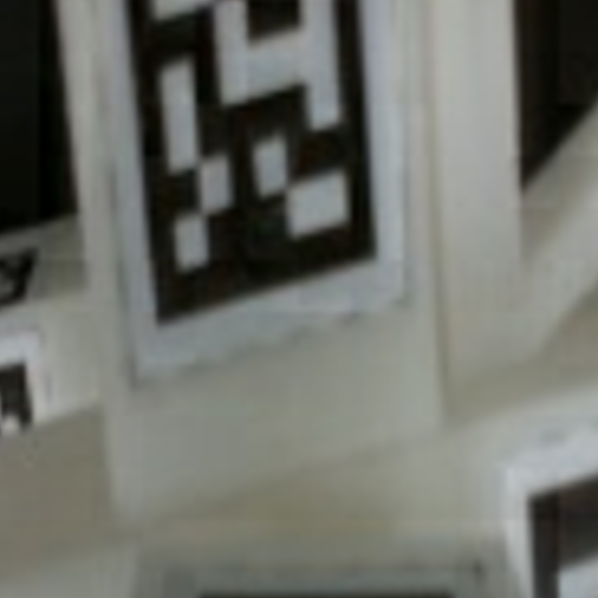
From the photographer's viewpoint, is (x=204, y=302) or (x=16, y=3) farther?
(x=16, y=3)

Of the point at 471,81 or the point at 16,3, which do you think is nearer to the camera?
the point at 471,81

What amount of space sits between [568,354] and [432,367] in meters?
0.01

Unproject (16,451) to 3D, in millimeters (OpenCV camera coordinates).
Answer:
(-31, 9, 110)

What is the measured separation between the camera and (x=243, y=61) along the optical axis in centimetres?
8.9

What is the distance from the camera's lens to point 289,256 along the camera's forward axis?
9.1cm

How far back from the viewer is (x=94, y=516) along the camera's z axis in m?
0.09

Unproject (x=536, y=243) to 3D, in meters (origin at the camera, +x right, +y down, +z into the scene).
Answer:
(0.023, -0.003, 0.103)

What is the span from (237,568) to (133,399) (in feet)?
0.05

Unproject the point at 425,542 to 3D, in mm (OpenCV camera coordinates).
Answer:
(12, 13, 94)

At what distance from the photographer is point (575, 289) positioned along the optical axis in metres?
0.10

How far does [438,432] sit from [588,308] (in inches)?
0.85

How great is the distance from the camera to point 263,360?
0.302 feet

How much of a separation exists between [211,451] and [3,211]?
0.10 metres

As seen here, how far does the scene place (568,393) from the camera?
96mm

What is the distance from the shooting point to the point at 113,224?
0.293ft

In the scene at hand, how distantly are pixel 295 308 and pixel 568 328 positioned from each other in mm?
30

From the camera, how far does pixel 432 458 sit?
0.09m

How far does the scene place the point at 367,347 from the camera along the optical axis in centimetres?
9.3

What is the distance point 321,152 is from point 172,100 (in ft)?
0.04
